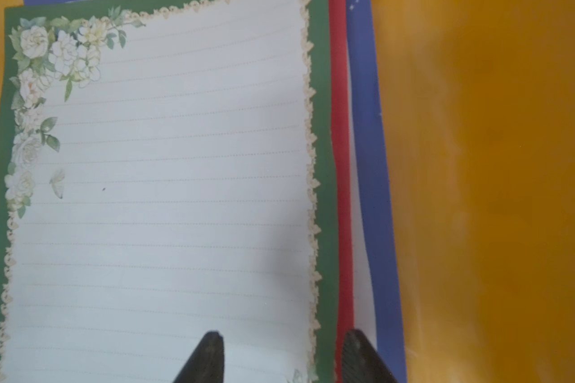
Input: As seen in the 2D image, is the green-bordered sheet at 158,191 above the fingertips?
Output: yes
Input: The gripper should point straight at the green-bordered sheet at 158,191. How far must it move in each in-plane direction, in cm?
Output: 5.3 to the left; 2.3 up
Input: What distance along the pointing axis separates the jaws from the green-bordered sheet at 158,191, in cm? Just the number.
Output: 5.5
